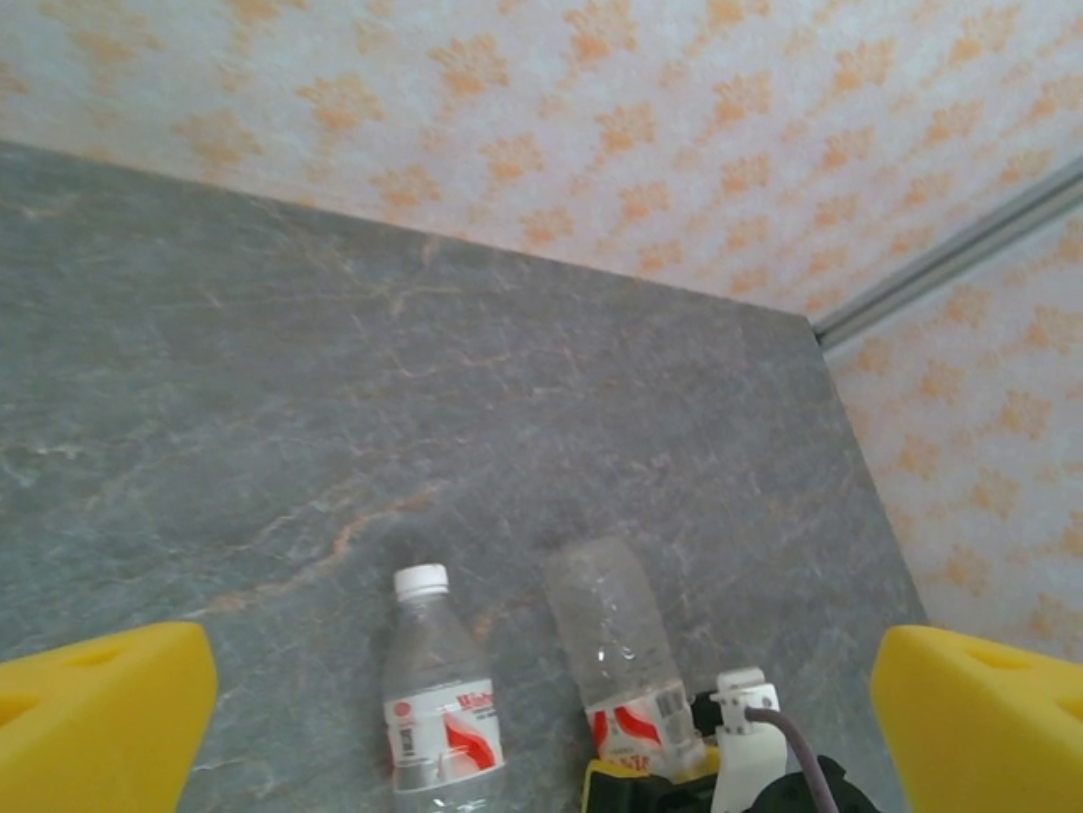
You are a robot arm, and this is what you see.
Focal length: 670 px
- What's the grasp width for the red-and-white label at (442, 729)? Round it. Use a full sentence.
- The breadth of the red-and-white label at (442, 729) is about 0.06 metres.
- what is distance of the red-and-white label at (442, 729) to the camera
Round it. Use a full sentence.
- Looking through the camera, the red-and-white label at (442, 729) is about 0.36 metres away.
- Need depth of the bottle at (437, 686) from the camera. Round it. Use a full sentence.
- The range from the camera to the bottle at (437, 686) is 0.37 metres.
